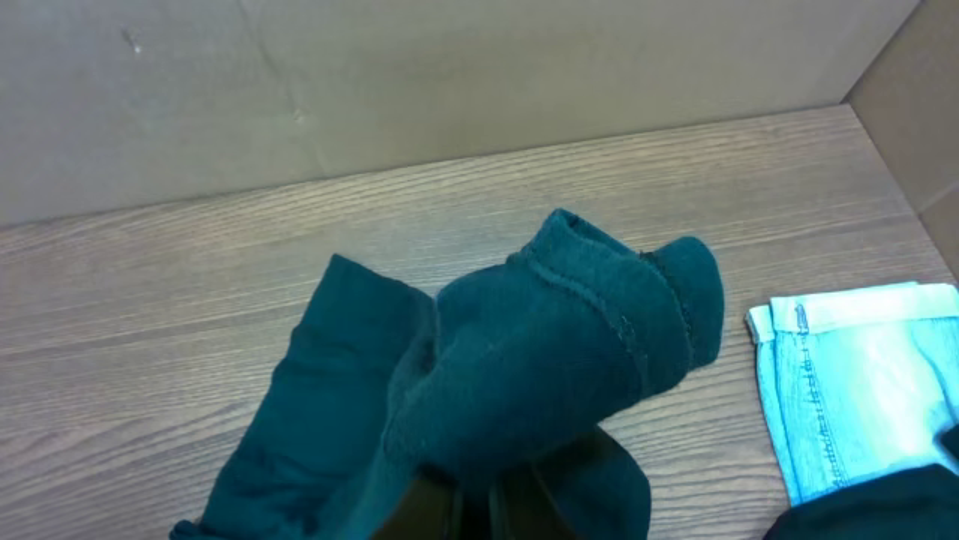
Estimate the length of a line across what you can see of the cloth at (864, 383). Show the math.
Real size ~ 17.5 cm
Opposite edges: (850, 292), (879, 476)
Size in pixels = sqrt((879 - 850)**2 + (476 - 292)**2) = 186 px
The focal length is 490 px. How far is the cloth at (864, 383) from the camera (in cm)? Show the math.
Distance = focal length * real size / size in pixels = 490 * 17.5 / 186 = 46.1 cm
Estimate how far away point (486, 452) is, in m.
0.075
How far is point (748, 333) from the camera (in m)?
0.496
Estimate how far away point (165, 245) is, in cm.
56.6
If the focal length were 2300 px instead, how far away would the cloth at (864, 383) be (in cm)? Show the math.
Distance = focal length * real size / size in pixels = 2300 * 17.5 / 186 = 216.4 cm
